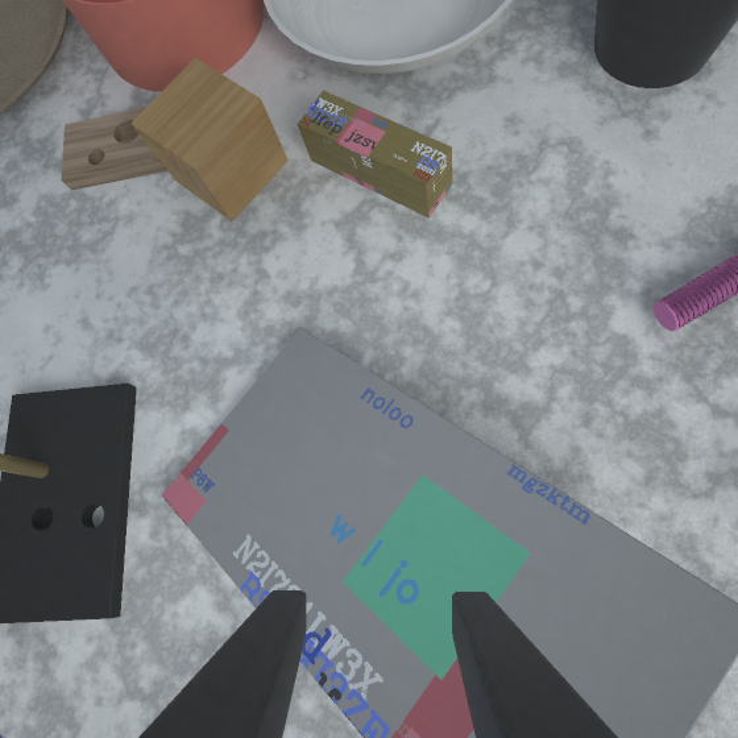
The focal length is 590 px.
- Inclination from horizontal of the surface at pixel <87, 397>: 0°
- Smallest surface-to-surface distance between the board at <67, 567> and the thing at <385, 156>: 160 millimeters
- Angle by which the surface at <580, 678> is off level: 20°
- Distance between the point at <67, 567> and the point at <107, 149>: 236 millimeters
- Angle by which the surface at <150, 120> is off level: 0°
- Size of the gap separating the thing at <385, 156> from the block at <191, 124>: 14 millimeters
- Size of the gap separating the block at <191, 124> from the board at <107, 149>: 9 millimeters
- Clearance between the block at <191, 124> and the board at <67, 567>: 106 millimeters
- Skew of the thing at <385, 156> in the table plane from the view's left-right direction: 34°
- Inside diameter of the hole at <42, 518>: 12 millimeters
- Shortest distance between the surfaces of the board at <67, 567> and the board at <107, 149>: 130 millimeters
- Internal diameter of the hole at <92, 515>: 12 millimeters
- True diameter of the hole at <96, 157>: 11 millimeters
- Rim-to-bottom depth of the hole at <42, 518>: 8 millimeters
